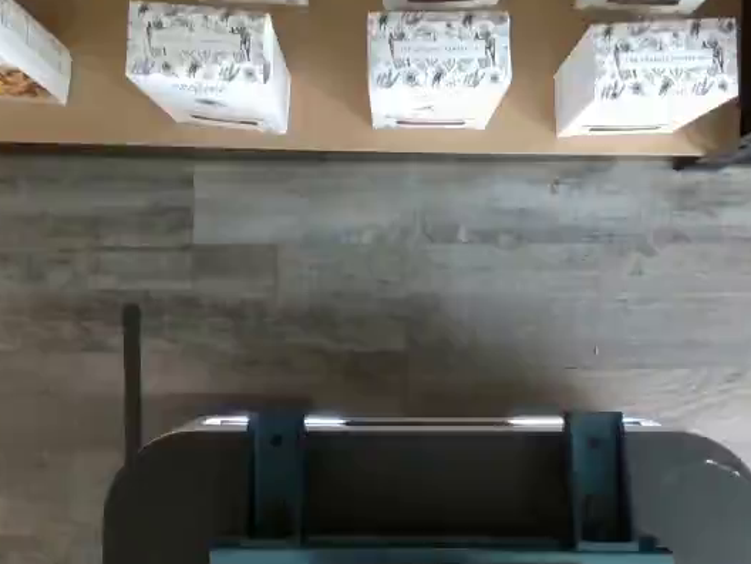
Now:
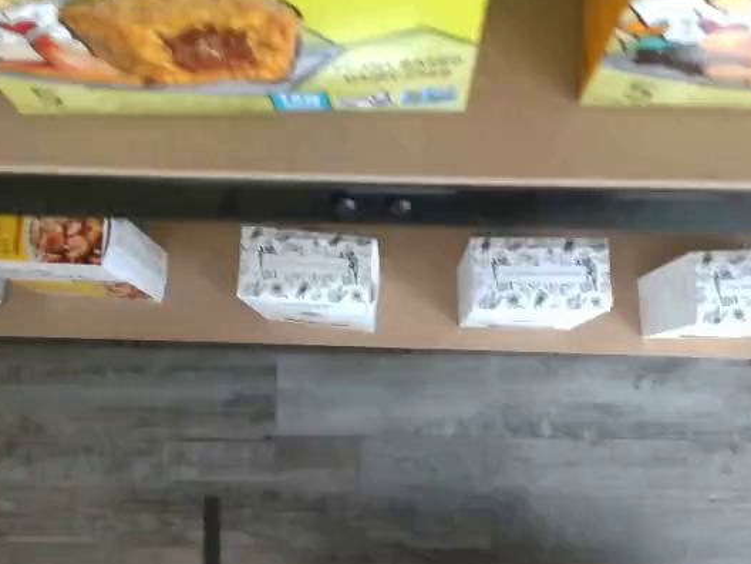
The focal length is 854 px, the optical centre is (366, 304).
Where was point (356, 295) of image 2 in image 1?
[249, 73]
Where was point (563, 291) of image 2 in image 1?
[461, 67]
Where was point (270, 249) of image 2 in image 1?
[158, 25]
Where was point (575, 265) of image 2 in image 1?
[473, 39]
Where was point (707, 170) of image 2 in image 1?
out of view
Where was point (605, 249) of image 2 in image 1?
[505, 22]
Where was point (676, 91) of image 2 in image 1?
out of view
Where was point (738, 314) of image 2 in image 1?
[636, 88]
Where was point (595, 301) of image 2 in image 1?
[493, 77]
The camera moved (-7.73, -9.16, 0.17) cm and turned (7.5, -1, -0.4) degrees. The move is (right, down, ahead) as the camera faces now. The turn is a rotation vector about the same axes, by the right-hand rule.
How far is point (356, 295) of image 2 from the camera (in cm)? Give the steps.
Same point in image 1: (249, 73)
Lens distortion: small
Without the rotation = (249, 73) rotated by (-7.5, 1, 0.4) degrees = (268, 189)
Parallax in y = 189 - 295 = -106 px
Pixels from centre = 189 - 304 = -115 px
Depth = (focal length * move down - pixels from centre * move ahead) / parallax = (854 * (-9.16) - (-115) * 0.17) / (-106) = (-7822.64 - (-19.55)) / (-106) = -7803.09 / (-106) = 73.6 cm
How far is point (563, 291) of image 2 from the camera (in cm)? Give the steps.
Same point in image 1: (461, 67)
Lens distortion: small
Without the rotation = (461, 67) rotated by (-7.5, 1, 0.4) degrees = (475, 184)
Parallax in y = 184 - 291 = -107 px
Pixels from centre = 184 - 304 = -120 px
Depth = (focal length * move down - pixels from centre * move ahead) / parallax = (854 * (-9.16) - (-120) * 0.17) / (-107) = (-7822.64 - (-20.4)) / (-107) = -7802.24 / (-107) = 72.9 cm
